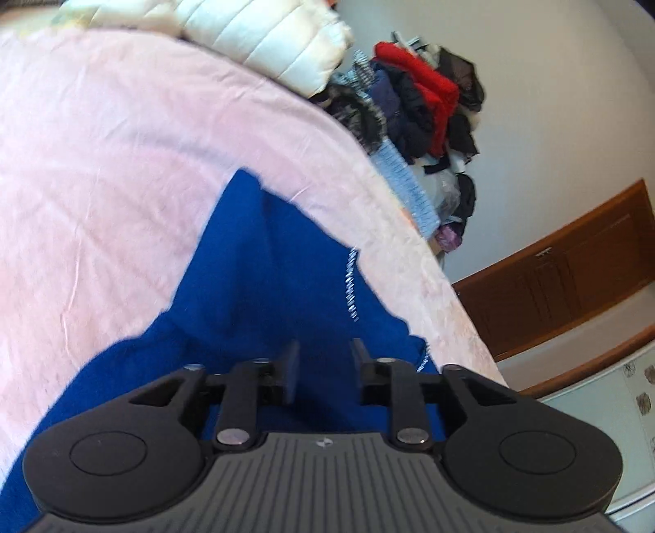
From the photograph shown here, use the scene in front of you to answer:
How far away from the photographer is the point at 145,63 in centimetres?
24.2

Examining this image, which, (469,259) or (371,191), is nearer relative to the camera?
(371,191)

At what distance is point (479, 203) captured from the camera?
1.904 meters

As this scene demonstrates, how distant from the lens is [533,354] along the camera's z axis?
6.731 ft

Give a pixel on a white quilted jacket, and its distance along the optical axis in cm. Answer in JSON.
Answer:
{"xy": [269, 37], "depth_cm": 34.9}

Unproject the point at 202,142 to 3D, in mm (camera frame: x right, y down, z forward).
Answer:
(-111, -117, 247)

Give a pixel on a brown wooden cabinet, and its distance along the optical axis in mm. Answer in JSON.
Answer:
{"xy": [573, 266], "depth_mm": 1722}

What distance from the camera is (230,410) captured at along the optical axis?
0.069 metres

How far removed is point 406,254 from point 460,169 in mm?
1371

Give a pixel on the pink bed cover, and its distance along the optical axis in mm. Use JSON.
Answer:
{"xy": [102, 164], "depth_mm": 166}

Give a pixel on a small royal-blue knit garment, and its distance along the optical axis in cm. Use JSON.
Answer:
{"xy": [262, 263], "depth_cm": 22.8}

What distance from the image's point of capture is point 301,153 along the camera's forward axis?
370 millimetres

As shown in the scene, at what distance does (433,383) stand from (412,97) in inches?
57.87

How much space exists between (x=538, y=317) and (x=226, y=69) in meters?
2.537

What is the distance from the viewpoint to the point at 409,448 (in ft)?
0.182

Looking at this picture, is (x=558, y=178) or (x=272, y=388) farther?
(x=558, y=178)

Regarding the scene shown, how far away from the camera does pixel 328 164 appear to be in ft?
1.355

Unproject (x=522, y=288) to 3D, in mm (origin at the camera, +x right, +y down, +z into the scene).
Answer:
(1488, 131, 1959)

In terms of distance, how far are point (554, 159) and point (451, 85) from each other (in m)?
1.027

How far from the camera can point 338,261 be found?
329mm

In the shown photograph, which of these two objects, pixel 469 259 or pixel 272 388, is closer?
pixel 272 388
